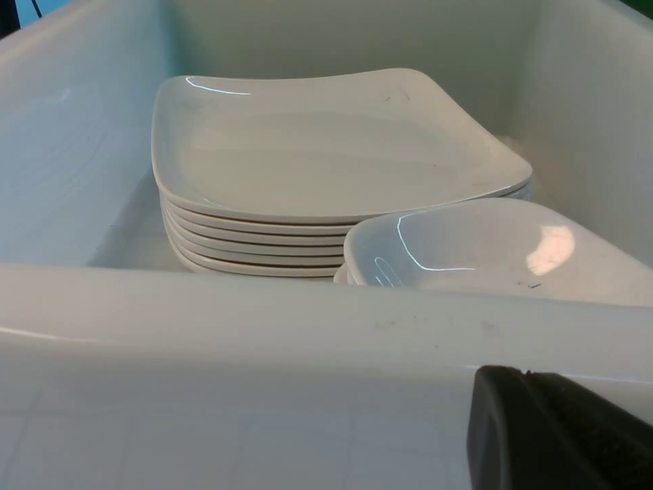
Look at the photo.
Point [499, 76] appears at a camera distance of 60 centimetres.
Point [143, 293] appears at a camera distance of 14 centimetres.
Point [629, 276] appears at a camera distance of 27 centimetres.
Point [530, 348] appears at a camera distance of 13 centimetres.
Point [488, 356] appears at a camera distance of 12 centimetres.
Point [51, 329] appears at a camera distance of 13 centimetres.
